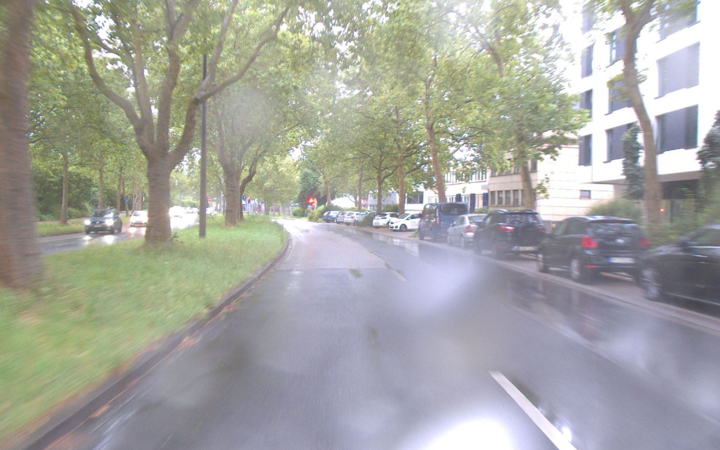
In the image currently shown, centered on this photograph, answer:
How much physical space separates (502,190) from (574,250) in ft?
160

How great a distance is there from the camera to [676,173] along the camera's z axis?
4044cm

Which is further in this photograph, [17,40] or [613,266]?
[613,266]

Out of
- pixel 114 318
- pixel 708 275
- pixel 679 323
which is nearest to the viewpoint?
pixel 114 318

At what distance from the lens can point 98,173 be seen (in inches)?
2685

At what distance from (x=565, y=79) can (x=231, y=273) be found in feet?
55.1

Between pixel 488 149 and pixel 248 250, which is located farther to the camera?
pixel 488 149

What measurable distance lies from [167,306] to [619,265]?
9881 millimetres

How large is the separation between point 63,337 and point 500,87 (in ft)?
78.2

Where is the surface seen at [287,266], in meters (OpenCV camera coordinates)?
(-2.13, 1.16, 19.62)

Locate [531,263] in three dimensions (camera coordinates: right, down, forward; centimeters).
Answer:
(528, 112, 2024)

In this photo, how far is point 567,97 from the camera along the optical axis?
82.7 feet

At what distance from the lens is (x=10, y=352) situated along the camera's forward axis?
572 cm

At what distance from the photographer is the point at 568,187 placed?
57120mm

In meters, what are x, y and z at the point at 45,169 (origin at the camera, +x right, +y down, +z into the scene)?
(-29.15, -4.94, 61.90)

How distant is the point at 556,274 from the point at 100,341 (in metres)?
12.4

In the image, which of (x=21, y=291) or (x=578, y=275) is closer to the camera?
(x=21, y=291)

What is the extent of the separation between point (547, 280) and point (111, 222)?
37.6m

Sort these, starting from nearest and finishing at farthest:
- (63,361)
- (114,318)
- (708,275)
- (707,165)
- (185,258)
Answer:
(63,361), (114,318), (708,275), (185,258), (707,165)

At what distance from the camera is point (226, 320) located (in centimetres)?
979

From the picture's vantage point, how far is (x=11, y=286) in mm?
9259

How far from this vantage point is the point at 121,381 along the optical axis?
232 inches

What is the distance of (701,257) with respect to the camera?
33.6 ft
